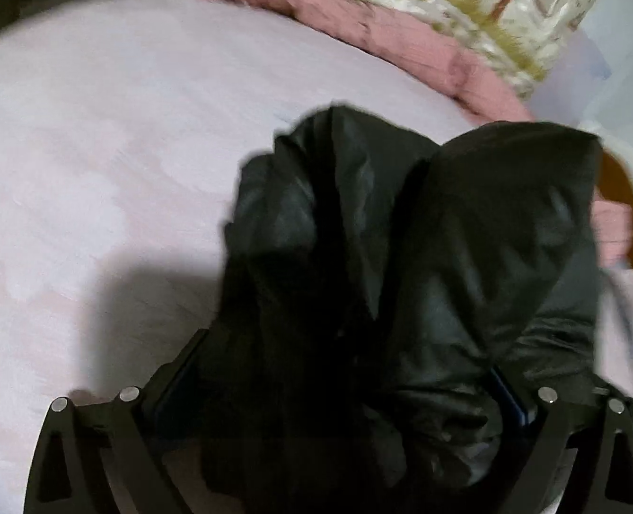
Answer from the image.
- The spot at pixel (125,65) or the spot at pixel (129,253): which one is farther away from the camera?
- the spot at pixel (125,65)
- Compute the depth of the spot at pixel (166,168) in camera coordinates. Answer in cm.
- 15.1 cm
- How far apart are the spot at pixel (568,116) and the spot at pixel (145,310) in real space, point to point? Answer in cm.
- 185.5 cm
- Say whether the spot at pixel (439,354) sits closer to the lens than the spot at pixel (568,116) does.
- yes
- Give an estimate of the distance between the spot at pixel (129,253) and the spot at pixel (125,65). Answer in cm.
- 23.1 cm
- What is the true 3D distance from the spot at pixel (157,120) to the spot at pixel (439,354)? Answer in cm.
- 21.7 cm
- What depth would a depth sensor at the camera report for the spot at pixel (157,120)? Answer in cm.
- 17.0 cm
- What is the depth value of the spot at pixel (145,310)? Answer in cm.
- 10.5 cm
